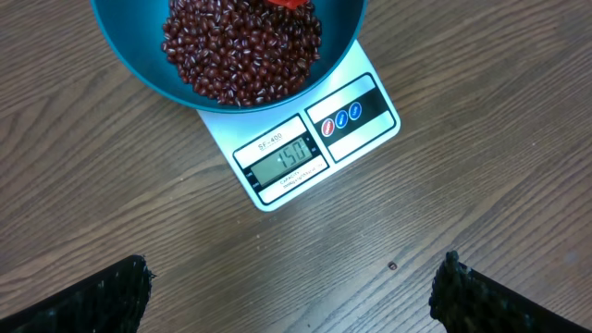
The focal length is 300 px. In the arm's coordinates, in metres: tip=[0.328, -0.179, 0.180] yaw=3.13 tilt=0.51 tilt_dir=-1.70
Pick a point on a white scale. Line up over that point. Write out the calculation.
White scale: pixel (290, 143)
Spot straight below the gripper: (283, 212)
Error right in the picture ≈ 0.005 m
Error up in the picture ≈ 0.062 m
Picture right, in the arm's axes = (cos(yaw), sin(yaw)) = (cos(3.13), sin(3.13)) = (-1.000, 0.012)
Picture up, in the arm's axes = (-sin(yaw), cos(yaw)) = (-0.012, -1.000)
Move = error right · picture right + error up · picture up = 0.005 · (-1.000, 0.012) + 0.062 · (-0.012, -1.000) = (-0.006, -0.062) m
Goal = tip + move = (0.328, -0.179) + (-0.006, -0.062) = (0.322, -0.241) m
Length of the move = √((-0.006)² + (-0.062)²) = 0.062 m
Already lined up (within 0.02 m)? 0.062 ≥ 0.02, so no
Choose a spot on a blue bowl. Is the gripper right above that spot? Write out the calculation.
Blue bowl: pixel (130, 18)
Spot straight below the gripper: (283, 212)
Error right in the picture ≈ -0.109 m
Error up in the picture ≈ 0.140 m
Picture right, in the arm's axes = (cos(yaw), sin(yaw)) = (cos(3.13), sin(3.13)) = (-1.000, 0.012)
Picture up, in the arm's axes = (-sin(yaw), cos(yaw)) = (-0.012, -1.000)
Move = error right · picture right + error up · picture up = -0.109 · (-1.000, 0.012) + 0.140 · (-0.012, -1.000) = (0.107, -0.141) m
Goal = tip + move = (0.328, -0.179) + (0.107, -0.141) = (0.435, -0.320) m
Length of the move = √(0.107² + (-0.141)²) = 0.177 m
Lined up (within 0.02 m)? 0.177 ≥ 0.02, so no
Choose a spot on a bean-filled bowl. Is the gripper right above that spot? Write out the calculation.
Bean-filled bowl: pixel (231, 55)
Spot straight below the gripper: (283, 212)
Error right in the picture ≈ -0.040 m
Error up in the picture ≈ 0.120 m
Picture right, in the arm's axes = (cos(yaw), sin(yaw)) = (cos(3.13), sin(3.13)) = (-1.000, 0.012)
Picture up, in the arm's axes = (-sin(yaw), cos(yaw)) = (-0.012, -1.000)
Move = error right · picture right + error up · picture up = -0.040 · (-1.000, 0.012) + 0.120 · (-0.012, -1.000) = (0.039, -0.120) m
Goal = tip + move = (0.328, -0.179) + (0.039, -0.120) = (0.367, -0.299) m
Length of the move = √(0.039² + (-0.120)²) = 0.126 m
Lined up (within 0.02 m)? 0.126 ≥ 0.02, so no
